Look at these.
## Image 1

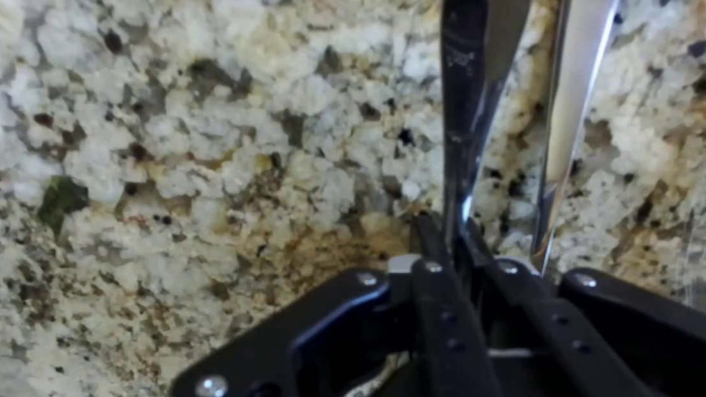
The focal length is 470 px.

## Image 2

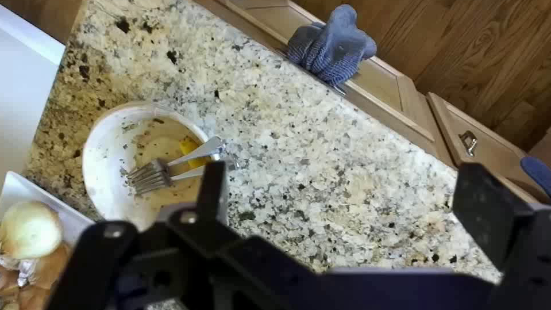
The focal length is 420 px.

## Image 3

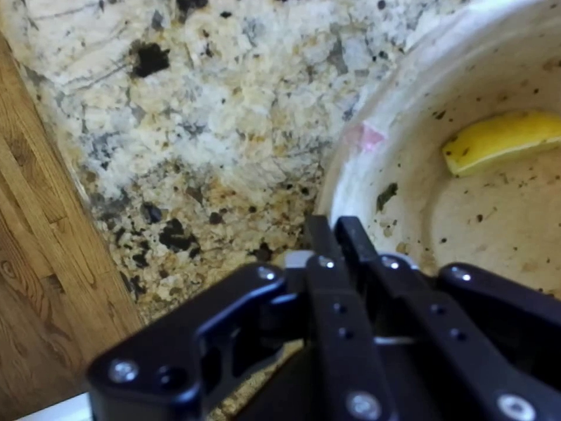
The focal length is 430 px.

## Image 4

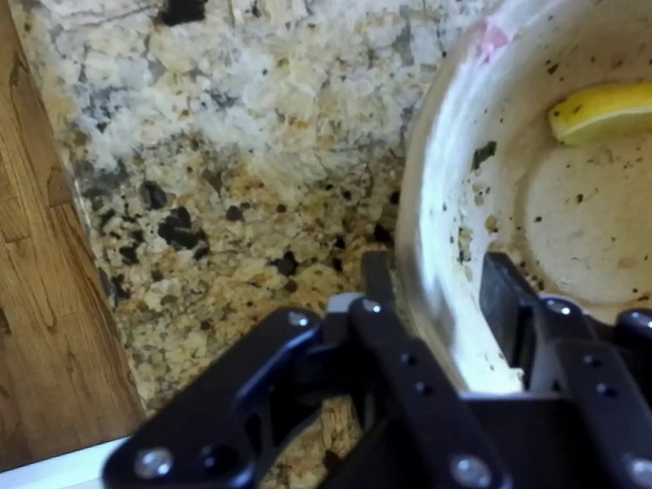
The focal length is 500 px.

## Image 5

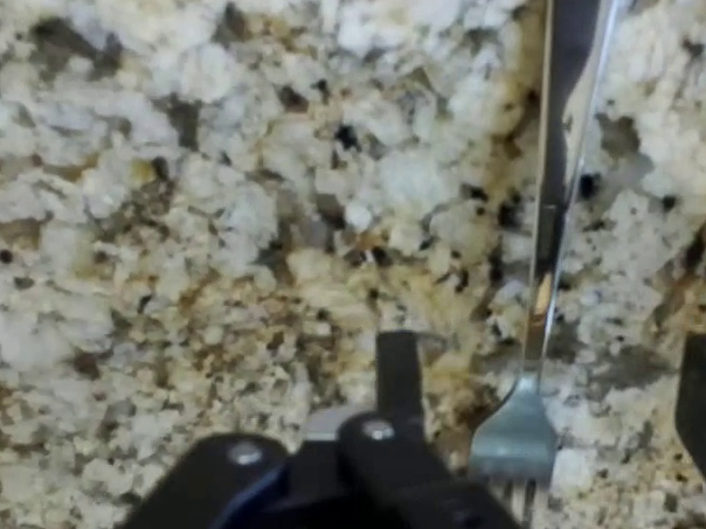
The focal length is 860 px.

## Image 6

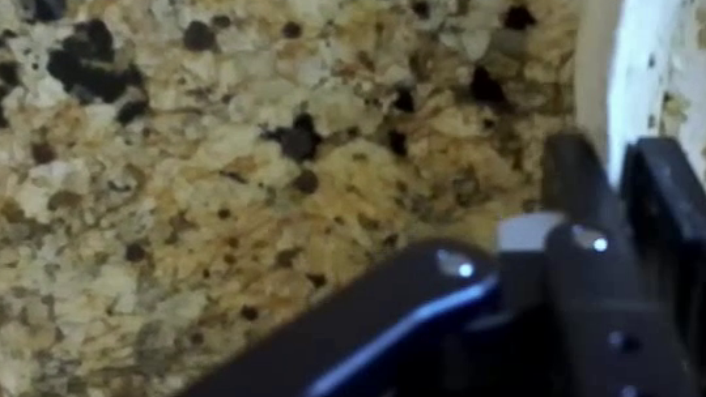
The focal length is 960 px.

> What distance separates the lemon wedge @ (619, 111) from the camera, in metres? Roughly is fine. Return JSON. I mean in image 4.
{"result_m": 0.20}
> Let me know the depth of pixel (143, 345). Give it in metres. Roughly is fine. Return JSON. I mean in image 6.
{"result_m": 0.24}
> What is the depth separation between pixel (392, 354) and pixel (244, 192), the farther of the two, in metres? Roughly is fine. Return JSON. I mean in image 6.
{"result_m": 0.13}
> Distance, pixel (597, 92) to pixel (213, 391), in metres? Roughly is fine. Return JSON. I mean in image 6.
{"result_m": 0.08}
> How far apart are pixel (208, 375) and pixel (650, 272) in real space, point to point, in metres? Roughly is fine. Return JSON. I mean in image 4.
{"result_m": 0.21}
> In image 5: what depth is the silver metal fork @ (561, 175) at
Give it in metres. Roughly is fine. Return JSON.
{"result_m": 0.20}
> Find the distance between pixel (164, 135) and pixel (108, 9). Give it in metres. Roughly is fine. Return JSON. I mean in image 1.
{"result_m": 0.04}
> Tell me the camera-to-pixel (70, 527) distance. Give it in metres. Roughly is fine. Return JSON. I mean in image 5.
{"result_m": 0.26}
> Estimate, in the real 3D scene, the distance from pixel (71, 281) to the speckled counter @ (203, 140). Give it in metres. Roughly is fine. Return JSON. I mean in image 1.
{"result_m": 0.09}
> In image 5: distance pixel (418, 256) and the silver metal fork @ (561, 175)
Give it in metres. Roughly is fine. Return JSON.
{"result_m": 0.04}
